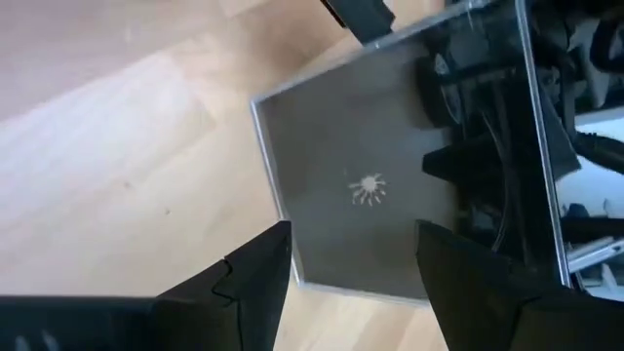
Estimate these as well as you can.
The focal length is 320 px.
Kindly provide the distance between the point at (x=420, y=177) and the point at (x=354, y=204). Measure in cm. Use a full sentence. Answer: The 3D distance between the point at (x=420, y=177) and the point at (x=354, y=204) comes to 4 cm.
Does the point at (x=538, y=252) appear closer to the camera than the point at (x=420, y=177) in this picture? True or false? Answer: True.
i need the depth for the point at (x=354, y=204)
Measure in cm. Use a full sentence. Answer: The photo places the point at (x=354, y=204) at a depth of 17 cm.
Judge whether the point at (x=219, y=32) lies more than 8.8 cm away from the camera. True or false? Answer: True.
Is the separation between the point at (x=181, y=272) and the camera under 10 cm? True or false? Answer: False.
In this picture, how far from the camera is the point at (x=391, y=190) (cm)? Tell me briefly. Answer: The depth of the point at (x=391, y=190) is 16 cm.
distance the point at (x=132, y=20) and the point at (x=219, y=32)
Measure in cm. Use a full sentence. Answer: The Euclidean distance from the point at (x=132, y=20) to the point at (x=219, y=32) measures 5 cm.
